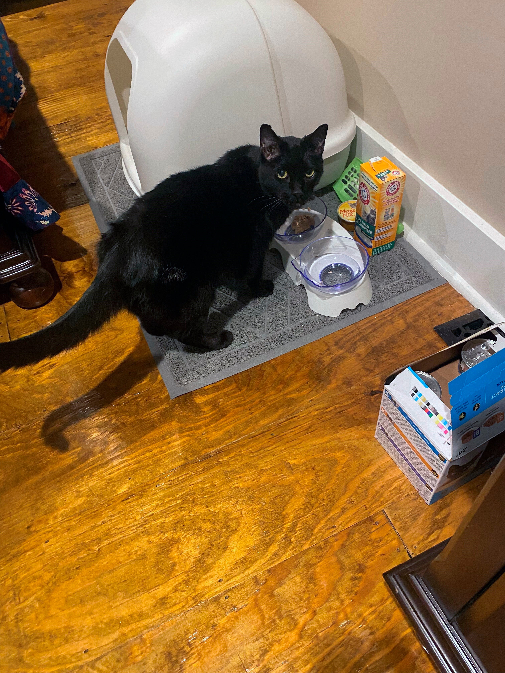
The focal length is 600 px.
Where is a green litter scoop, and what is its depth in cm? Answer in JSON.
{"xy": [349, 182], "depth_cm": 138.3}
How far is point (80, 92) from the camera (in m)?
1.780
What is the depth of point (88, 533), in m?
0.998
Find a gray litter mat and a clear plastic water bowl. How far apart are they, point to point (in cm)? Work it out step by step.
Gray litter mat: pixel (245, 311), depth ≈ 124.0 cm
Clear plastic water bowl: pixel (332, 264), depth ≈ 126.4 cm
Gap across the image ≈ 21.0 cm
Depth gap = 126.4 − 124.0 = 2.4 cm
Total distance = √(gap across the image² + depth gap²) = √(21.0² + 2.4²) = 21.1 cm
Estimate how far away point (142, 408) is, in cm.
112.1
